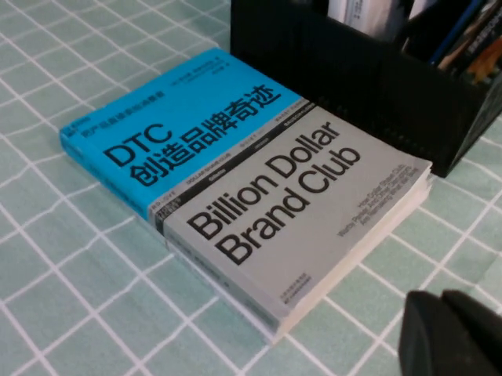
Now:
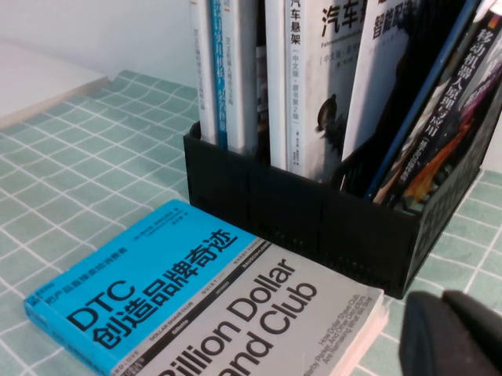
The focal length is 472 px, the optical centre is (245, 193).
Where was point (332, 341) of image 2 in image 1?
[371, 206]
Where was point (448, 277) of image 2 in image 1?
[496, 162]
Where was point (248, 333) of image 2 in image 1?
[285, 188]
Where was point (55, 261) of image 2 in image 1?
[88, 99]
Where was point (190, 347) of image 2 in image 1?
[226, 194]
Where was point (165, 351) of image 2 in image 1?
[202, 195]
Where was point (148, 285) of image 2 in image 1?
[186, 132]
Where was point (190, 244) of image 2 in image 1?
[230, 96]
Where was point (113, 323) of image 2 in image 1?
[150, 163]
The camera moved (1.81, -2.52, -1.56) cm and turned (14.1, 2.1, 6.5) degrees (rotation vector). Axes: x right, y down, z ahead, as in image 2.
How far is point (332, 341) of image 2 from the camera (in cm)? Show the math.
In image 1: (371, 206)
Lens distortion: small
Without the rotation = (371, 206) rotated by (-14.1, -2.1, -6.5) degrees = (364, 310)
Shift in x = 364 - 332 = 32 px
Pixels from centre = 364 - 245 = 119 px
Depth = (focal length * move right - pixels from centre * move ahead) / shift = (472 * 1.81 - 119 * (-1.56)) / 32 = (854.32 - (-185.64)) / 32 = 1039.96 / 32 = 32.5 cm
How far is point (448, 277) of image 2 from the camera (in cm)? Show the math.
In image 1: (496, 162)
Lens distortion: small
Without the rotation = (496, 162) rotated by (-14.1, -2.1, -6.5) degrees = (477, 251)
Shift in x = 477 - 448 = 29 px
Pixels from centre = 477 - 245 = 232 px
Depth = (focal length * move right - pixels from centre * move ahead) / shift = (472 * 1.81 - 232 * (-1.56)) / 29 = (854.32 - (-361.92)) / 29 = 1216.24 / 29 = 41.9 cm
